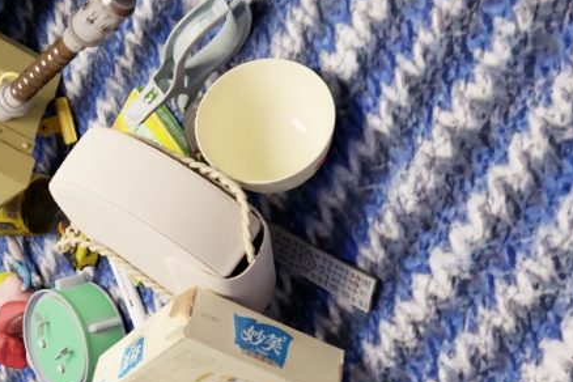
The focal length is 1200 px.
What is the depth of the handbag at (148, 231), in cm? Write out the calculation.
Endpoints: (68, 153), (274, 291)
Physical size ≈ 22.1 cm
Size in pixels = √((274 − 68)² + (291 − 153)²) = 248 px
Depth = focal length × physical size / size in pixels = 1200 × 22.1 / 248 = 106.9 cm
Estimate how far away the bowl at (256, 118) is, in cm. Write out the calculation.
Endpoints: (192, 126), (335, 126)
Physical size ≈ 12.3 cm
Size in pixels = 335 − 192 = 143 px
Depth = focal length × physical size / size in pixels = 1200 × 12.3 / 143 = 103.2 cm
